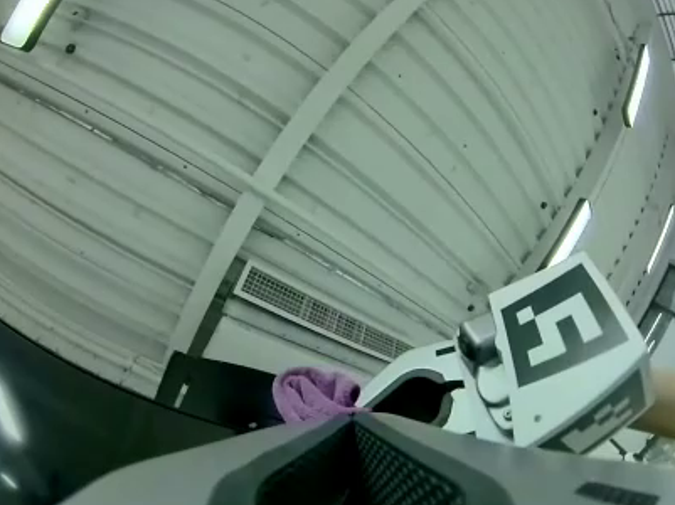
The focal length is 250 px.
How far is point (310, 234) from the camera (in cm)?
127.3
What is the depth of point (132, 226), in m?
1.007
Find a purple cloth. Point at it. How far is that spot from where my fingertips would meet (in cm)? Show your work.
Where the fingertips would meet: pixel (363, 403), depth ≈ 11.0 cm
Purple cloth: pixel (305, 393), depth ≈ 14.7 cm
Forward = object depth - fingertip depth = 14.7 - 11.0 = 3.7 cm
Right of the fingertips ≈ -3.3 cm
Down from the fingertips ≈ 1.1 cm
Straight-line distance = √(forward² + right² + down²) = √(3.7² + (-3.3)² + 1.1²) = 5.1 cm
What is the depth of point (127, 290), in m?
1.114
